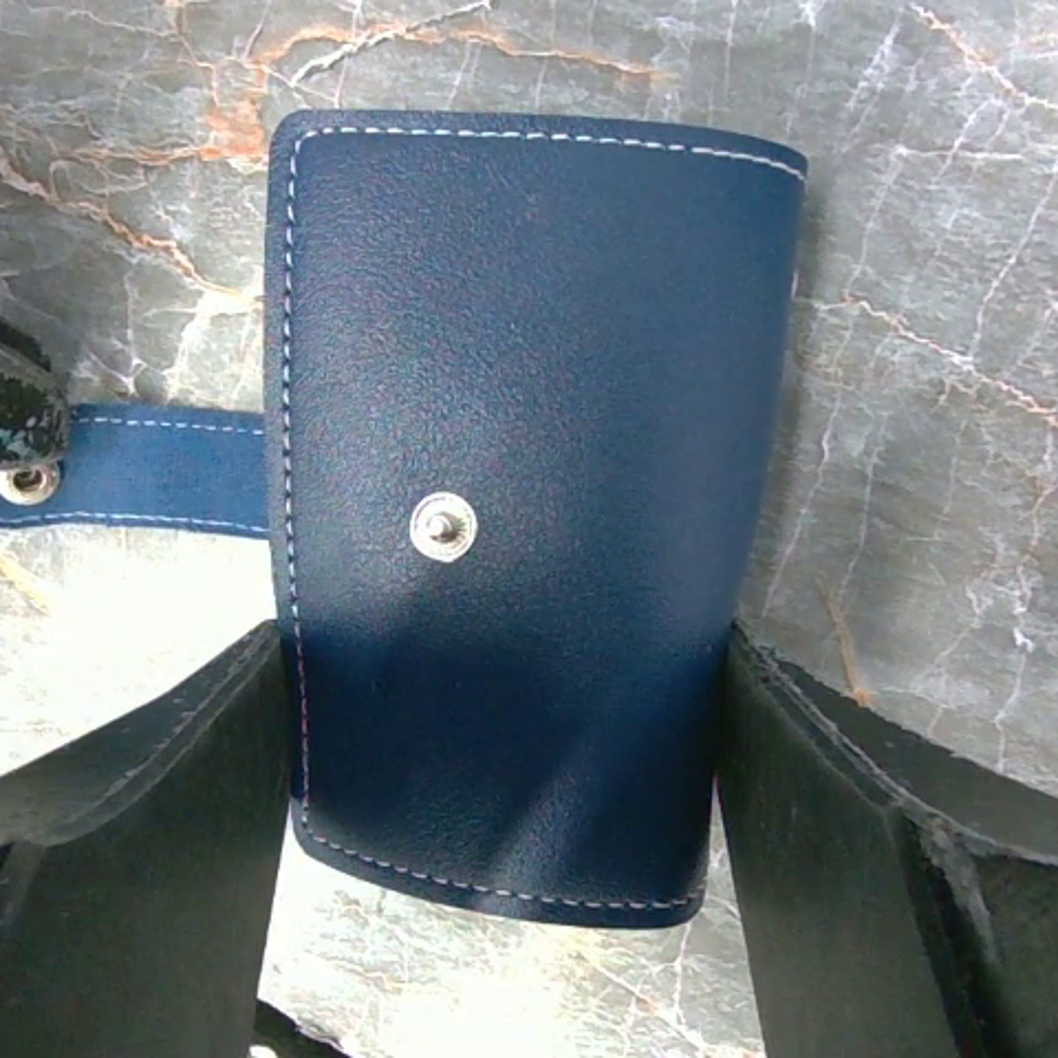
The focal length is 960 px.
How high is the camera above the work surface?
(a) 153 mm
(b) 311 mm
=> (a)
